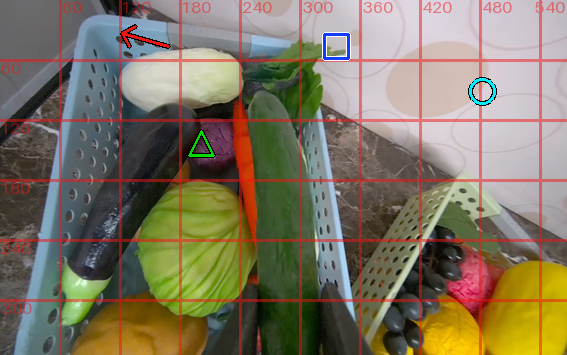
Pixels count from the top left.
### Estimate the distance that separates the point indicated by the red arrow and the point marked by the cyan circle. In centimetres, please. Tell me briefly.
About 38.8 cm.

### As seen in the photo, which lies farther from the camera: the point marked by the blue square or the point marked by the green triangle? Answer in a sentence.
The point marked by the blue square is further.

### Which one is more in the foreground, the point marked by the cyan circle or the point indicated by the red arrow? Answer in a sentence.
The point indicated by the red arrow is closest.

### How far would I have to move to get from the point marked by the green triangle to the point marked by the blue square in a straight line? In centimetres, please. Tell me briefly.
Approximately 20.0 cm.

